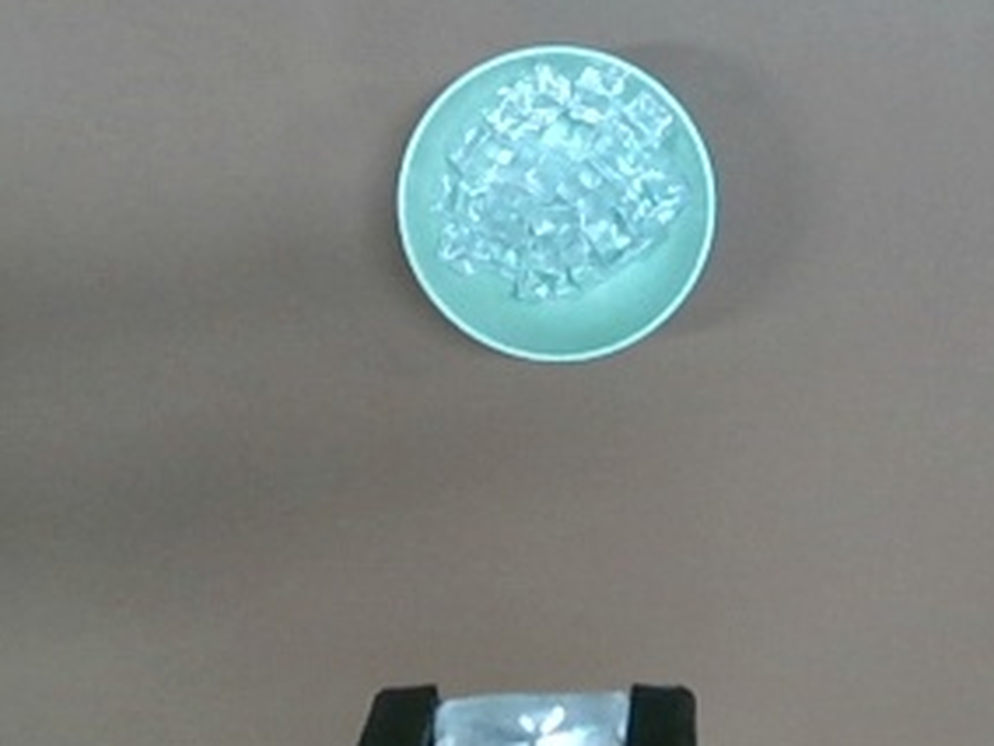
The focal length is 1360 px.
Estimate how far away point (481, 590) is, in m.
0.66
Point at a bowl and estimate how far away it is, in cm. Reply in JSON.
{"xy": [428, 236], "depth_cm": 59.3}
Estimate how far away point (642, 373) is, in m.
0.64
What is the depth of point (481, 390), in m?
0.64
